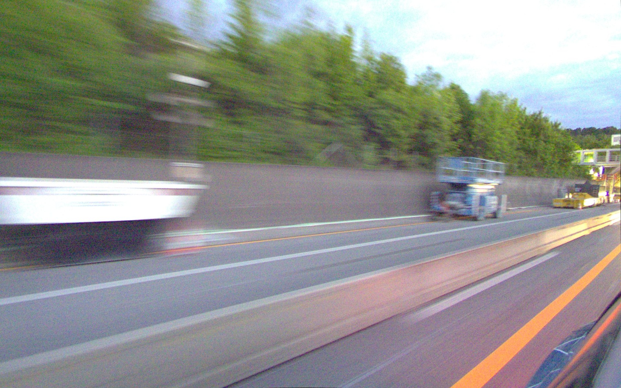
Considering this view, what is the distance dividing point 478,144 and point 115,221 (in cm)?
2890

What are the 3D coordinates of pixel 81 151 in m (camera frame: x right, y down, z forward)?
(-6.63, -1.11, 9.48)

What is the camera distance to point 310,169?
42.1ft

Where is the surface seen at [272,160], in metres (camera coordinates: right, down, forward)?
(-1.42, -1.21, 13.35)

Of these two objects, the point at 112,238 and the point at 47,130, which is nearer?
the point at 112,238

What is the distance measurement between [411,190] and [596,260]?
10.5 meters

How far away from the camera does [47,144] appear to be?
9087mm

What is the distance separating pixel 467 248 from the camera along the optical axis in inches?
326

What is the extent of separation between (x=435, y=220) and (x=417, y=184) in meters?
2.75

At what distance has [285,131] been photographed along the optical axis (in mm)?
15495

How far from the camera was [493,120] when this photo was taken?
30882 millimetres

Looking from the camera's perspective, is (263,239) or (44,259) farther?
(263,239)

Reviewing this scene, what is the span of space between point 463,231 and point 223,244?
855 cm

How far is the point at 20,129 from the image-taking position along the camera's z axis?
8.75 meters

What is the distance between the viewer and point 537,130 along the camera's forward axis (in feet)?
146

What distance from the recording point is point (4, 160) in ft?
23.2

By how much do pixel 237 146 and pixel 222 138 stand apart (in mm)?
884

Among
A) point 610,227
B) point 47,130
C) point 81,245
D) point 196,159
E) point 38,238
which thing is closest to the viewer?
point 38,238

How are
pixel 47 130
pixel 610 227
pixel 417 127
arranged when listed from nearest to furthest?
pixel 47 130, pixel 610 227, pixel 417 127

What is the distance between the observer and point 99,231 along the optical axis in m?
6.22

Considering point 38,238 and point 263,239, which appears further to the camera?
point 263,239

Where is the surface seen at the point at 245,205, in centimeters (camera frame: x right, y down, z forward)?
(-206, 50, 1080)

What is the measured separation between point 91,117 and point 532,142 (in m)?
47.0
